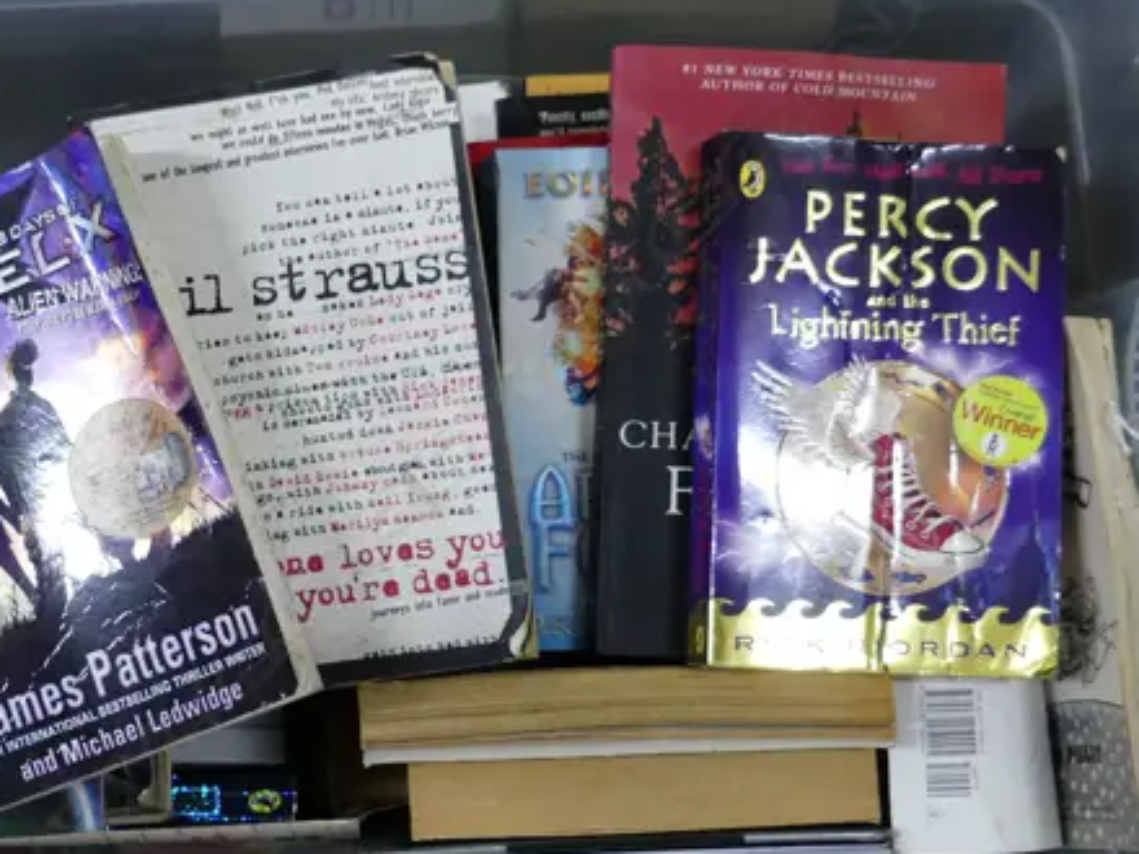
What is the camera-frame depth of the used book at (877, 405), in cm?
91.3
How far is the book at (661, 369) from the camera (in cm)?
93.1
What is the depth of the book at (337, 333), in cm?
91.5
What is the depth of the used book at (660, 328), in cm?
93.1
